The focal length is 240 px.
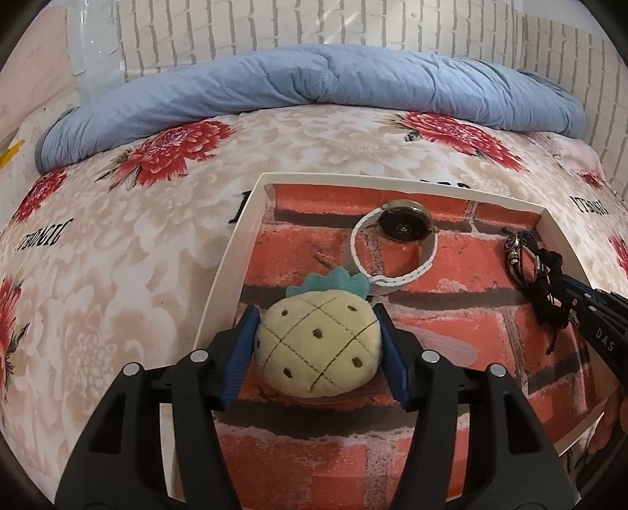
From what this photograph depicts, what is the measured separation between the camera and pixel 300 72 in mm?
418

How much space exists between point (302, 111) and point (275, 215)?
0.345 metres

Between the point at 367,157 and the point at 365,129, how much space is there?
11.6 cm

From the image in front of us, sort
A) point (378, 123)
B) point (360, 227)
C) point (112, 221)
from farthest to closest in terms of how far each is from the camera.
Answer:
point (378, 123) → point (112, 221) → point (360, 227)

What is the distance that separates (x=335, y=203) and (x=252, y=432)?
0.624 ft

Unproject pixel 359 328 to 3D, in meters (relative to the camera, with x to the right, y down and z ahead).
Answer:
(0.018, 0.032, 0.094)

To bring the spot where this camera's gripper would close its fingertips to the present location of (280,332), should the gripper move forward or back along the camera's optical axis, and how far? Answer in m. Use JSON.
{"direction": "back", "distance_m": 0.033}

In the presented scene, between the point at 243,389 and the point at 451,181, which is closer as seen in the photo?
the point at 243,389

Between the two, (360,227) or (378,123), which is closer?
(360,227)

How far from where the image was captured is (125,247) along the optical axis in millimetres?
194

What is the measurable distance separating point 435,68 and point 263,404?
2.401ft

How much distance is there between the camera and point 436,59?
467 mm

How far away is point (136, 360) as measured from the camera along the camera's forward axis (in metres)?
0.122

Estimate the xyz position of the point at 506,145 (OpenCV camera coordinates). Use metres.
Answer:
(0.456, -0.248, 0.400)

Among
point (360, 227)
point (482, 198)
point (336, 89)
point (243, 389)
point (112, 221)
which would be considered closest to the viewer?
point (243, 389)

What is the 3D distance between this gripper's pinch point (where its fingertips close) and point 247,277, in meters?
0.064

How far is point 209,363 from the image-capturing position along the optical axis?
70 millimetres

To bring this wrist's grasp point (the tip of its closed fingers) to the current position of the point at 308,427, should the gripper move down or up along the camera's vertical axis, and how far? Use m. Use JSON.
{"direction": "down", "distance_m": 0.059}

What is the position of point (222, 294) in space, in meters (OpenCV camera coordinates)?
(-0.054, 0.026, 0.135)

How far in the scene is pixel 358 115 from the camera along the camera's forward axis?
42.9 centimetres

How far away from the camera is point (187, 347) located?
5.25 inches

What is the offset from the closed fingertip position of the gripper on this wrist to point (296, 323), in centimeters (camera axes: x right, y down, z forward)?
(-0.7, -0.4, -3.2)

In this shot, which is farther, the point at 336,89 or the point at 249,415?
the point at 336,89

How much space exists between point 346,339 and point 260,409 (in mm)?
70

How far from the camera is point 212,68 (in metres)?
0.413

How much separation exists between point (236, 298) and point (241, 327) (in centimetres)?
6.2

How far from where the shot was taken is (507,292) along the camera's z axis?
0.155m
